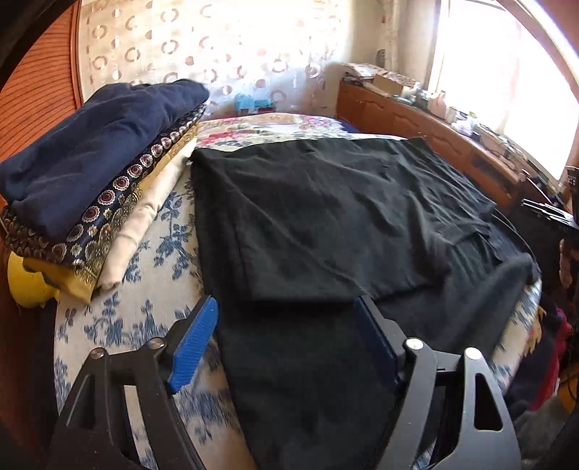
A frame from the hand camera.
### Quick one: depth of the spot at (314, 213) in cm?
18.5

### How far away does the spot at (146, 354) sit from the point where this was shot in cm?
6.4

### Guess how far the spot at (277, 55) is from the lens. (Unit: cm)
127.0

### Estimate the distance between the camera and the spot at (371, 246). (Unit: cm)
17.1

### how far away is the spot at (223, 175) from the camera in this shot
(Unit: cm)
20.8

### Which of the spot at (376, 112) and the spot at (128, 402) is at the greater distance from the camera?
spot at (376, 112)

### Any idea how far the spot at (146, 354) is from the spot at (376, 112) in cm?
180.3

